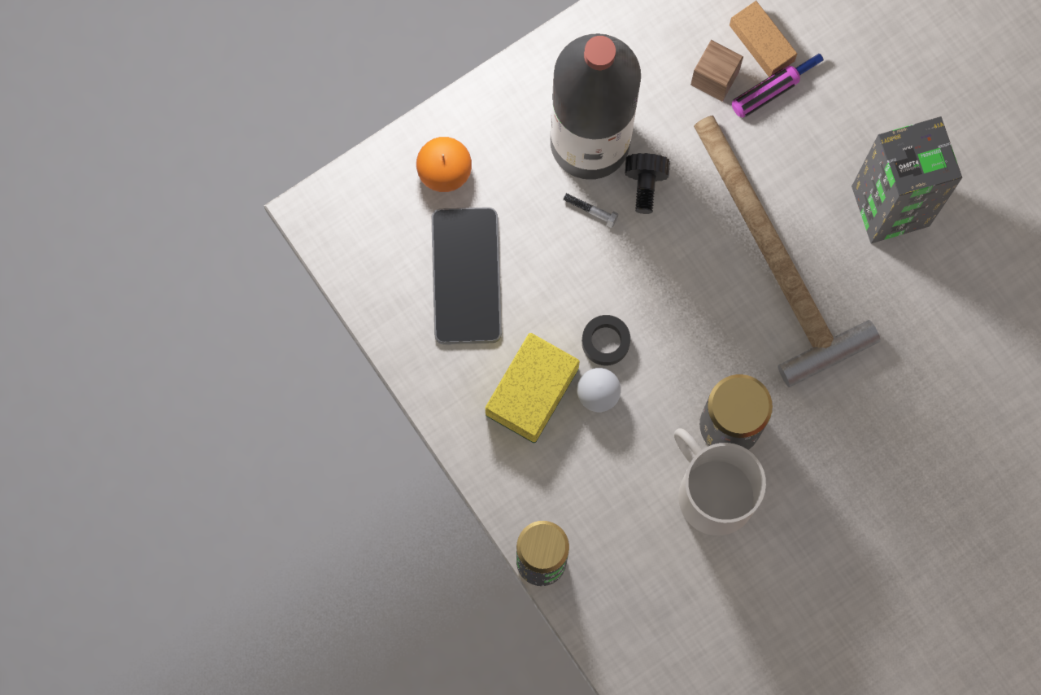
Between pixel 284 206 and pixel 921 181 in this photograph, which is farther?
pixel 284 206

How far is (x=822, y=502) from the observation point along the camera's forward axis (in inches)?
102.76

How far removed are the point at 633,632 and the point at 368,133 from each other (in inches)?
49.79

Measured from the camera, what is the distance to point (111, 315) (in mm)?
3576

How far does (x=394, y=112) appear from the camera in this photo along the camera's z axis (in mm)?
3638

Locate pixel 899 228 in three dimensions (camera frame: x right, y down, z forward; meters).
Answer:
(0.405, -0.127, 2.629)

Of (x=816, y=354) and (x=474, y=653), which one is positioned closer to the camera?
(x=816, y=354)

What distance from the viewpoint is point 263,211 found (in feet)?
11.835

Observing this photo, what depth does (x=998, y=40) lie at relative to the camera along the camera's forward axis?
2713 millimetres

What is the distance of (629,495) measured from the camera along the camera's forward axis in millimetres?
2611

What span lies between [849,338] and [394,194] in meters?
0.515

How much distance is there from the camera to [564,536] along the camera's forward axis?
2469 mm

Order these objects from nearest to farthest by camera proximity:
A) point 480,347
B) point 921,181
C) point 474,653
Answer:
point 921,181, point 480,347, point 474,653

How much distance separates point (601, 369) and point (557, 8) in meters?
1.192

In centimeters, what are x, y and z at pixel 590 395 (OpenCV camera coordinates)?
(7.3, 5.1, 258.9)

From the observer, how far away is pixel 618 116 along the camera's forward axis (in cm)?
246.9

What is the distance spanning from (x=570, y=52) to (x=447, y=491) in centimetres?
120.3

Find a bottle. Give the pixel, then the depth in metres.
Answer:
(594, 105), 2.439 metres
